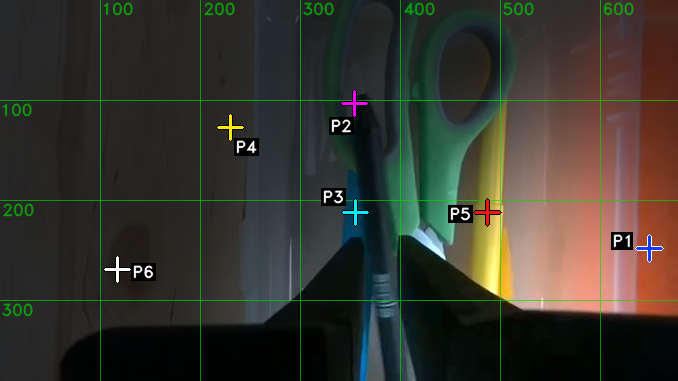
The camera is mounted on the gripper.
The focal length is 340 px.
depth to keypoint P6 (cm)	14.7
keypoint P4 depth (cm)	14.8
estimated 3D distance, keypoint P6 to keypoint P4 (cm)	7.9
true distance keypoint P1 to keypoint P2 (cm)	14.5
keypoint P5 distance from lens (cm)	13.7
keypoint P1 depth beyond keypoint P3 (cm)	2.5
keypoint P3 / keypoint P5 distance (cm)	5.5
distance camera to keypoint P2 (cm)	13.7
